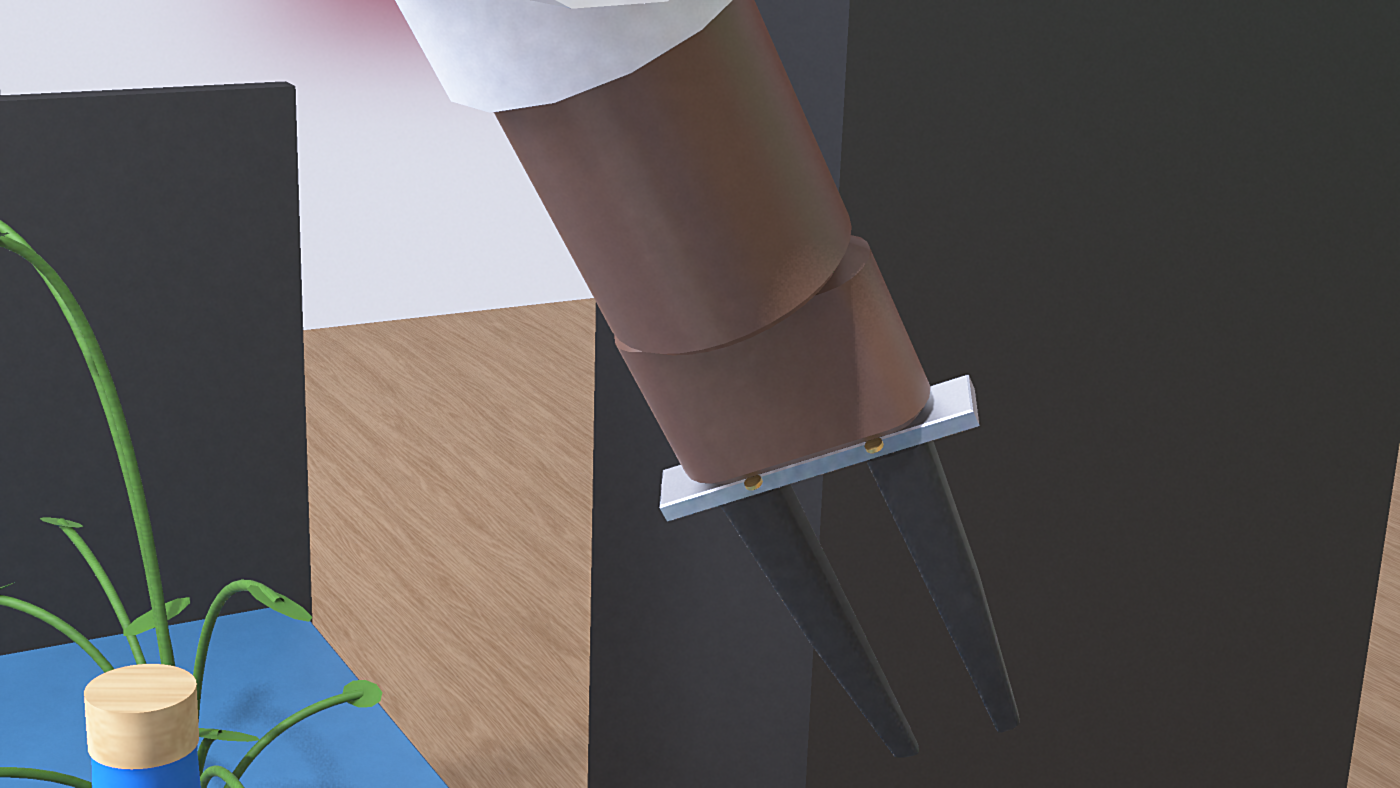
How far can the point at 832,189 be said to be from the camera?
472mm

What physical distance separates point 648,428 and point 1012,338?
0.324m

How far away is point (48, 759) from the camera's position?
110.3 centimetres

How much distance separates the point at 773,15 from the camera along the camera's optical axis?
1.314 meters

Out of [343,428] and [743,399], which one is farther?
[343,428]

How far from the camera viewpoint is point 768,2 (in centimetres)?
131.8

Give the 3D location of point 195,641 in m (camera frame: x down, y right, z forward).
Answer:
(0.159, -0.324, 1.254)

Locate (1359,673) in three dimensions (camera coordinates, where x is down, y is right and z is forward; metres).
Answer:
(0.241, 0.568, 1.679)

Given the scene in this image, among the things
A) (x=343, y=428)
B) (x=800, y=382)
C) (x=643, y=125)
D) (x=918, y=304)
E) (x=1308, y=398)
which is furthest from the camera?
(x=343, y=428)

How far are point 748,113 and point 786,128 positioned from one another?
15 mm

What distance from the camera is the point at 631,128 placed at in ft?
1.411

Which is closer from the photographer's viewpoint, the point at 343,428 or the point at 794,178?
the point at 794,178

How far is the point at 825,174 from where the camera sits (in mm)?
470

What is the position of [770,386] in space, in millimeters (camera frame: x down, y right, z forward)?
(-2, 18, 495)

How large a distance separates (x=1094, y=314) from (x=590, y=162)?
102.1 cm

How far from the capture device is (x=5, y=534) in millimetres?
1204

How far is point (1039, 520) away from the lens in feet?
4.732

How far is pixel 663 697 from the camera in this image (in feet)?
5.229

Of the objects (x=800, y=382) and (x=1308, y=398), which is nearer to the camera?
(x=800, y=382)

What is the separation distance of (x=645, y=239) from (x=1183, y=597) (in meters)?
1.181

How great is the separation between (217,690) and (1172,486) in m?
0.736

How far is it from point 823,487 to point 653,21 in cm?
93.8

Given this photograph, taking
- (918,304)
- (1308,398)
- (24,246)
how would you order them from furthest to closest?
1. (1308,398)
2. (918,304)
3. (24,246)
